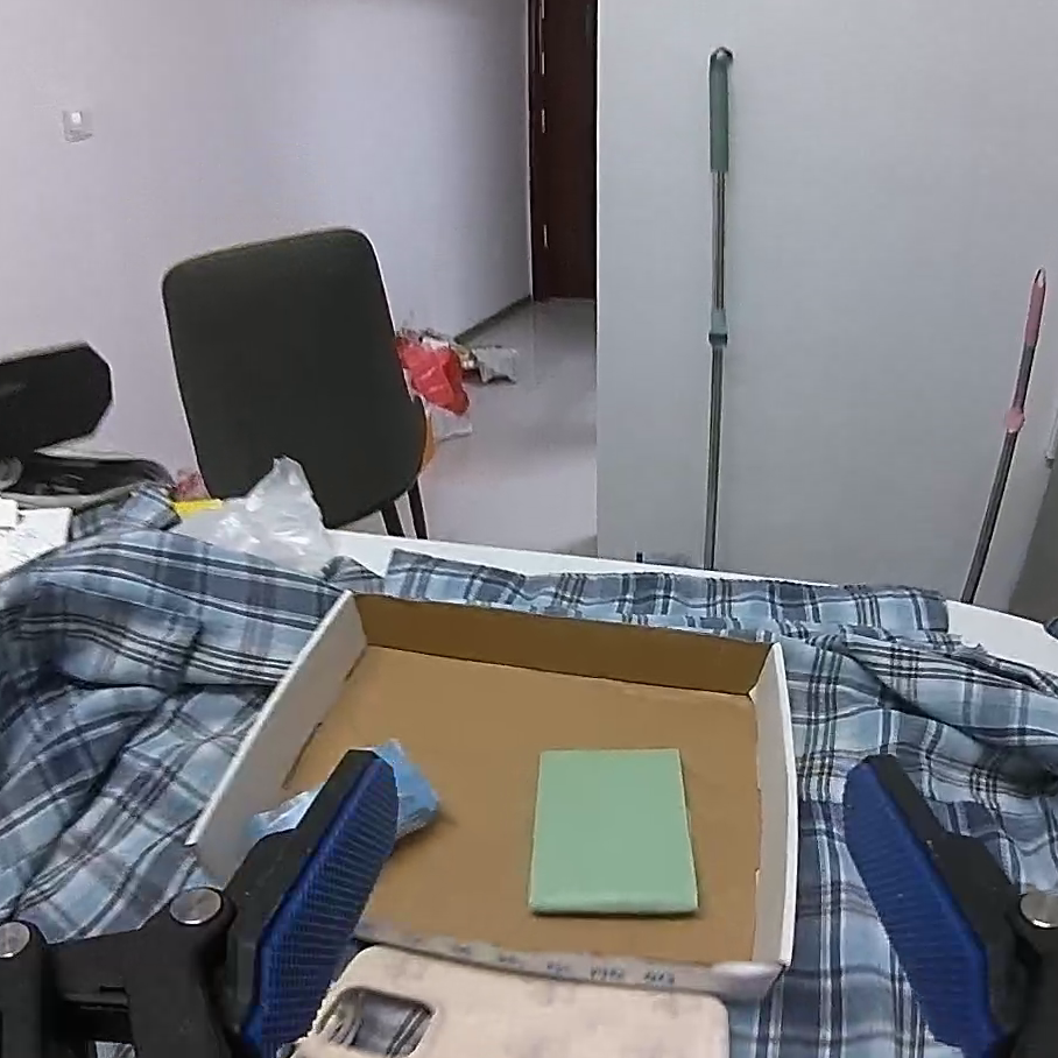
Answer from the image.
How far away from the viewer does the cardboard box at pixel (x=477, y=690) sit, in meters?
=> Roughly 0.384 meters.
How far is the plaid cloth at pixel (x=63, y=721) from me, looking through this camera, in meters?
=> Roughly 0.306 meters.
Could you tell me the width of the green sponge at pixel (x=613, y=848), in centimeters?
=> Roughly 6.9 centimeters.
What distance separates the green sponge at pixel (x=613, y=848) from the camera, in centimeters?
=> Roughly 29.7 centimeters.
